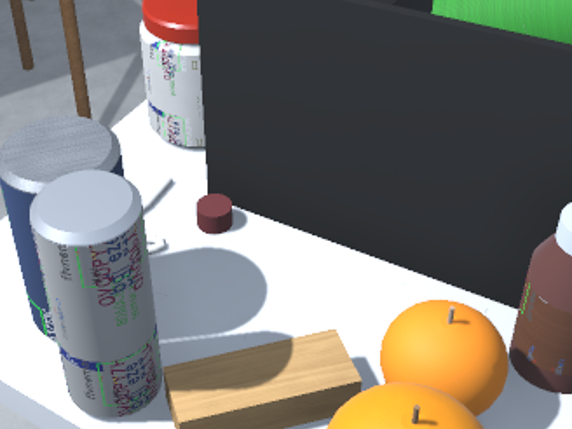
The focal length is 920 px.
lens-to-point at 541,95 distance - 46.5 centimeters
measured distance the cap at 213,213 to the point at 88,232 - 19.5 centimeters
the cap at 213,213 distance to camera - 59.1 centimeters
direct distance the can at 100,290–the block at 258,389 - 10.5 centimeters
